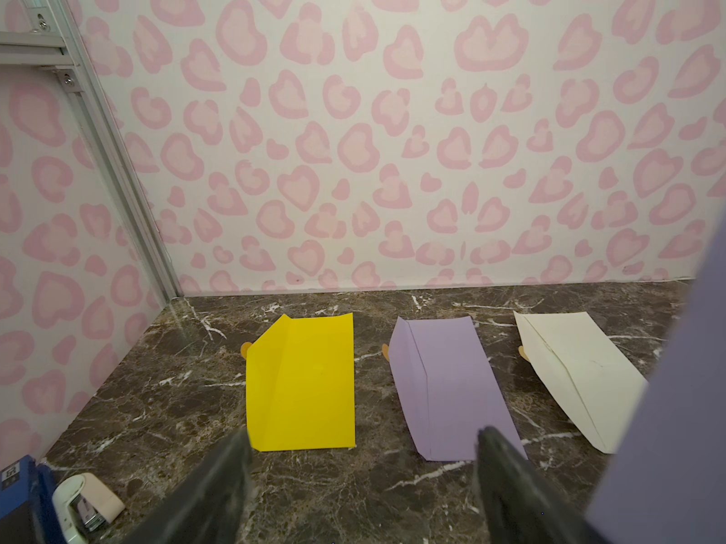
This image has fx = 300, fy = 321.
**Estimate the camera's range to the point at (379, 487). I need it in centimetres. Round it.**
32 cm

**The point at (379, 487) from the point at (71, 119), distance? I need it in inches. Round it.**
25 in

